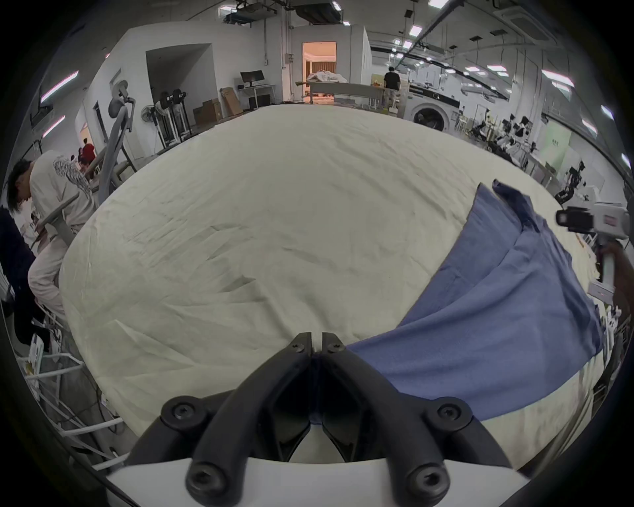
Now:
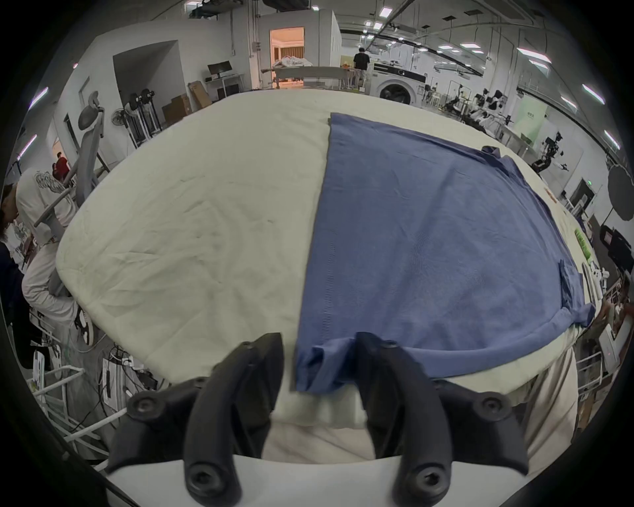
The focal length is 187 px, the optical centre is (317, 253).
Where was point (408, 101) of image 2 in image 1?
[441, 127]
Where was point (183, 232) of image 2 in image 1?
[223, 328]
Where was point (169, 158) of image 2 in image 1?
[196, 181]
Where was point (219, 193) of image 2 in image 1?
[272, 268]
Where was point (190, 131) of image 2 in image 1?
[222, 146]
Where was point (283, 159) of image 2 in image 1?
[353, 218]
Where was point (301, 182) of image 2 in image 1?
[384, 264]
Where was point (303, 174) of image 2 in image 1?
[383, 248]
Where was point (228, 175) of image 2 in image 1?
[280, 234]
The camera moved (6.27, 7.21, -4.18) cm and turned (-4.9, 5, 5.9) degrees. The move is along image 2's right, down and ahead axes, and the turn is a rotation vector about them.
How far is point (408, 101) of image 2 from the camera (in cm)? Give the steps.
Match in image 1: (441, 127)
Lens distortion: too large to triangulate
Estimated depth ≈ 145.3 cm
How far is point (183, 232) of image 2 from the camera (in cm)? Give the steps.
Match in image 1: (223, 328)
Lens distortion: too large to triangulate
Estimated depth ≈ 15.6 cm
